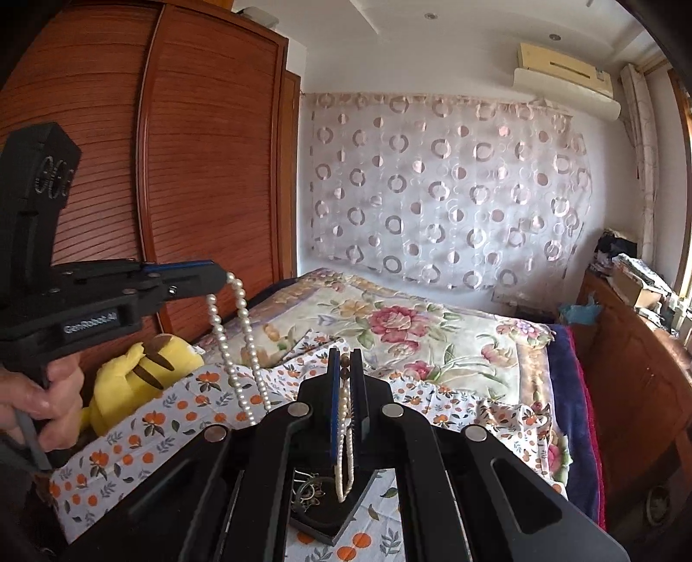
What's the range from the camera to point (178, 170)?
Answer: Its depth is about 73.3 centimeters.
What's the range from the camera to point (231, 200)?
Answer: Its depth is about 101.4 centimeters.
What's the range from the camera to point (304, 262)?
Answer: Its depth is about 246.5 centimeters.
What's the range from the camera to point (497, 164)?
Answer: Its depth is about 148.9 centimeters.
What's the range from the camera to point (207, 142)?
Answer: Its depth is about 80.4 centimeters.
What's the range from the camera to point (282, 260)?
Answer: Its depth is about 144.2 centimeters.
